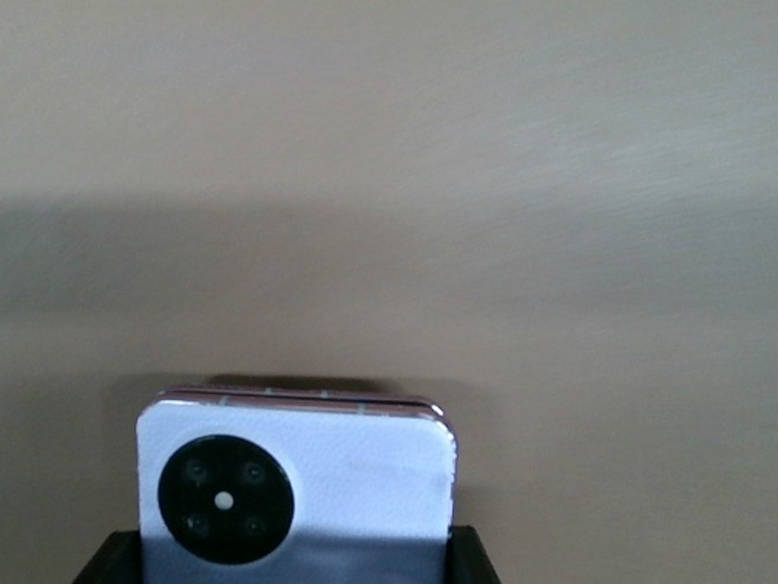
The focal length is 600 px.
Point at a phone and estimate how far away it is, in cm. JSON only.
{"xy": [295, 507], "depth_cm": 13.5}
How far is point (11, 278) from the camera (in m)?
0.161
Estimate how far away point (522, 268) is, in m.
0.157
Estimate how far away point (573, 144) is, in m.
0.151
